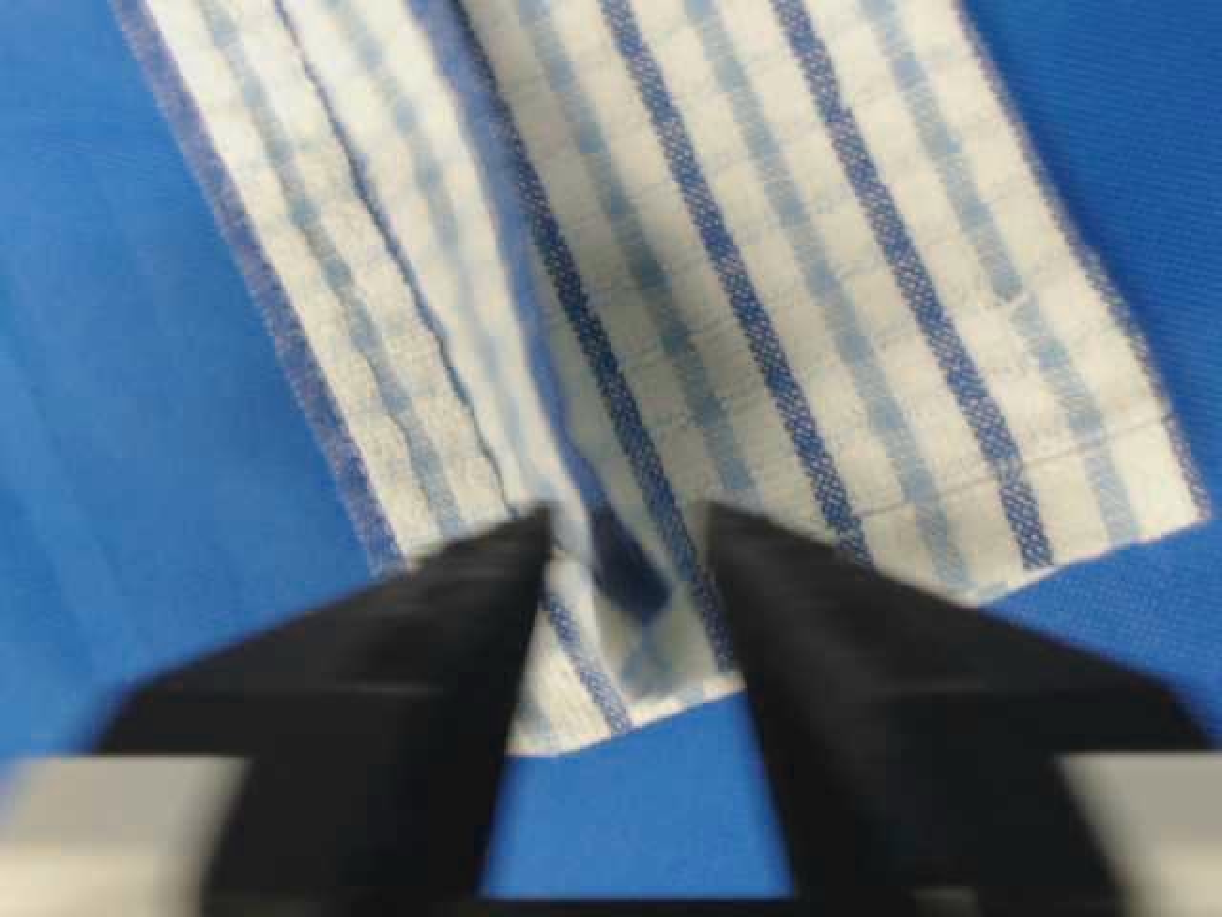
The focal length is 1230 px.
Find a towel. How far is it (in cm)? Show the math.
Pixel: (625, 262)
Endpoints: (298, 399), (1016, 121)
Apparent span = sqrt((1016 - 298)^2 + (399 - 121)^2) = 770 px
Real span: about 14.0 cm
Distance = focal length * real span / apparent span = 1230 * 14.0 / 770 = 22.4 cm
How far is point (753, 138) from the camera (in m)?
0.22
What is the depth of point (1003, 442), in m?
0.21
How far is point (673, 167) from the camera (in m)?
0.22
